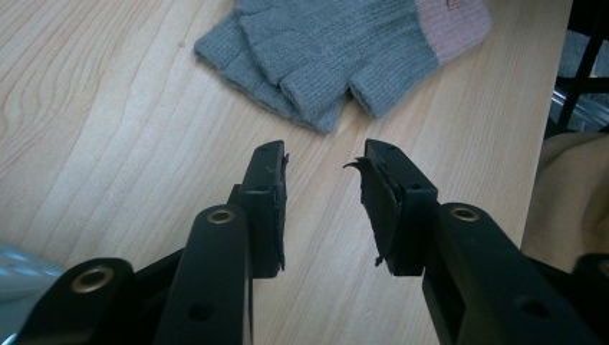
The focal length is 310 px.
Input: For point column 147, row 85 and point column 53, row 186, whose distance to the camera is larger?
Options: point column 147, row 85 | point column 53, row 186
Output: point column 147, row 85
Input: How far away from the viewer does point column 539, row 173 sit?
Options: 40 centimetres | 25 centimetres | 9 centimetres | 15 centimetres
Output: 25 centimetres
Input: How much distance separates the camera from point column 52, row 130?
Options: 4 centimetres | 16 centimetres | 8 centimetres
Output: 16 centimetres
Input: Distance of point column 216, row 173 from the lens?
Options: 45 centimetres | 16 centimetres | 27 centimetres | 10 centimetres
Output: 16 centimetres
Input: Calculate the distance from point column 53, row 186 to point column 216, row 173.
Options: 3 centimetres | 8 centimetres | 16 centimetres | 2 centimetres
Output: 8 centimetres
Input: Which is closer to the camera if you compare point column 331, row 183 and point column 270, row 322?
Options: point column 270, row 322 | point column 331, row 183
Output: point column 270, row 322
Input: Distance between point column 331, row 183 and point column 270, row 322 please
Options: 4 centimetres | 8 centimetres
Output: 8 centimetres
